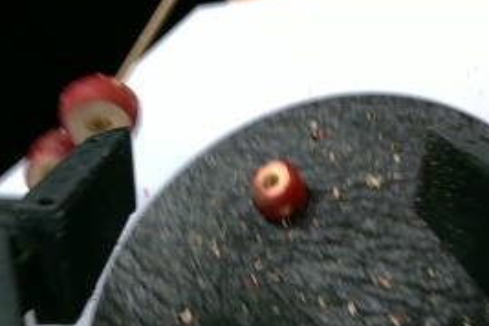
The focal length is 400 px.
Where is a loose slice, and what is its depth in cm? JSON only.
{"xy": [277, 187], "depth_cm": 20.1}
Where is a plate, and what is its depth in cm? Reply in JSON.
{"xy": [365, 290], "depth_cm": 15.8}
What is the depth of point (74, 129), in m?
0.160
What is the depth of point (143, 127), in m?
0.398
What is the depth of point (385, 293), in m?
0.153
